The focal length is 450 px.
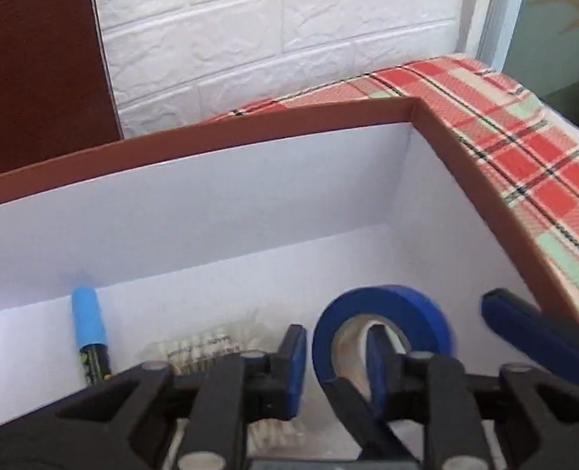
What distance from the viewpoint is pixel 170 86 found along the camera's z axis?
1.257 feet

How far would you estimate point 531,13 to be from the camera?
0.575m

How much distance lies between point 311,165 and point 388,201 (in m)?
0.066

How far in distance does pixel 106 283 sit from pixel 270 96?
27.8 centimetres

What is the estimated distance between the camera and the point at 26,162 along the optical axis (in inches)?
12.39

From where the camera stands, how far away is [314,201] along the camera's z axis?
0.861 ft

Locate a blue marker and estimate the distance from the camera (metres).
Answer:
(88, 332), 0.230 metres

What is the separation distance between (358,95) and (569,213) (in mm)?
218

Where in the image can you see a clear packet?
(207,350)

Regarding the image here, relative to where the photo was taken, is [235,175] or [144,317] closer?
[235,175]

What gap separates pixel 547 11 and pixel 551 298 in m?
0.686

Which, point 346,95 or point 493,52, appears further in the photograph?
point 493,52

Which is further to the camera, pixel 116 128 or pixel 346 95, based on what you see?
pixel 346 95

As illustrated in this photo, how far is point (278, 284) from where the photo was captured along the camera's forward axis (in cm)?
27.1

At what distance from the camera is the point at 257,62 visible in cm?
41.8

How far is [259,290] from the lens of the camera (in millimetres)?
268

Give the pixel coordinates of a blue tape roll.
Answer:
[399,320]

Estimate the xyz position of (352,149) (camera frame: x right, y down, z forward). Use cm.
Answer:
(3.4, -4.7, 23.8)

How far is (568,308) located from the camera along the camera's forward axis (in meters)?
0.144

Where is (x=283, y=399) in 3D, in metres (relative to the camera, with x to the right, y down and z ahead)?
(-0.002, 0.038, 0.098)
